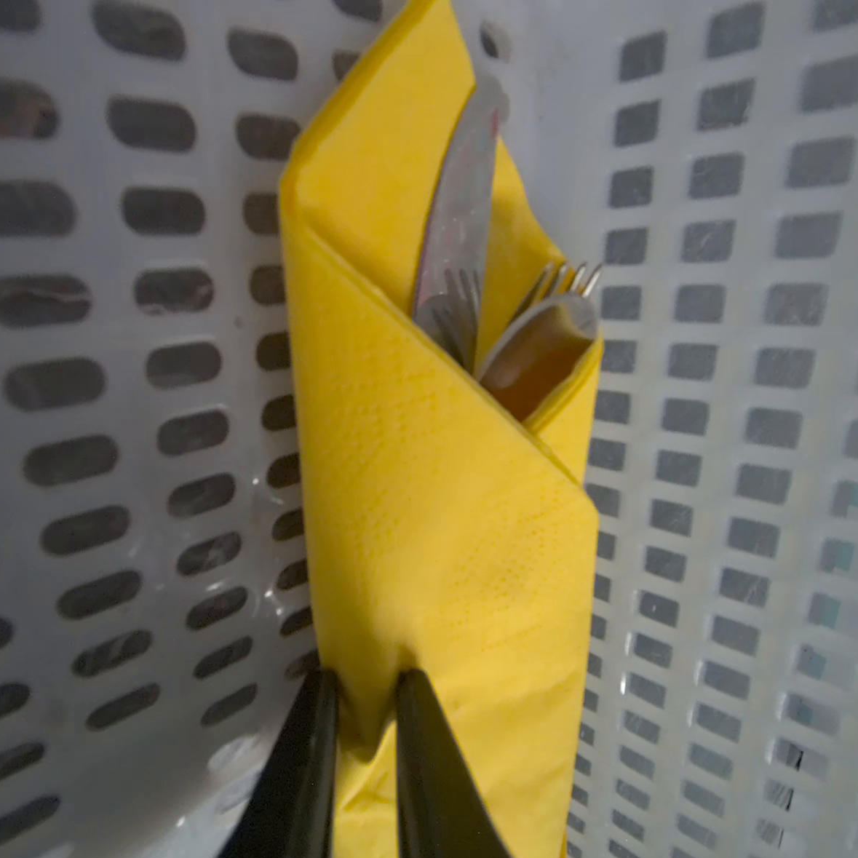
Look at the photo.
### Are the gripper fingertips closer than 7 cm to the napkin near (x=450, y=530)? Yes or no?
yes

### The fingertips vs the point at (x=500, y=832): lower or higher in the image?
The fingertips are higher in the image.

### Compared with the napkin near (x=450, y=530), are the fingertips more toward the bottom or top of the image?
The fingertips are nearer the bottom of the image than the napkin near (x=450, y=530).

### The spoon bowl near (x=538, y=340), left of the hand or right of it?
The answer is right.

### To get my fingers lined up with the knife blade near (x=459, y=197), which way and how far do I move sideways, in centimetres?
About 1.7 cm right.

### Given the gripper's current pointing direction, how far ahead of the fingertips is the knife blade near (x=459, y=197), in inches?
About 1.1 in, forward only.

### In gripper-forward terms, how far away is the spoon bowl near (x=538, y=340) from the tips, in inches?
Around 1.1 in to go.

